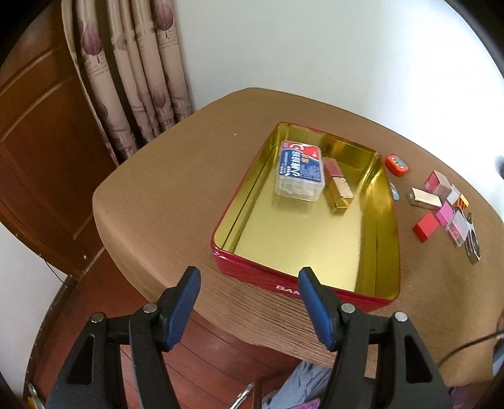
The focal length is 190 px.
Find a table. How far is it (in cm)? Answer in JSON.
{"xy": [164, 195], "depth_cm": 27.0}
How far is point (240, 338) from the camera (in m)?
0.169
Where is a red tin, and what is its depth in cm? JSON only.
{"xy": [252, 274], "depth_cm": 16.2}
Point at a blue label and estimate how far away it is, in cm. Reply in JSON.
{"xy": [300, 171], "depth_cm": 23.0}
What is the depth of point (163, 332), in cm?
6.1
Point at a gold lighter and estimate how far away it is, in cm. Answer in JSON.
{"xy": [340, 192], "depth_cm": 23.2}
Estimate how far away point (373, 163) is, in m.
0.257
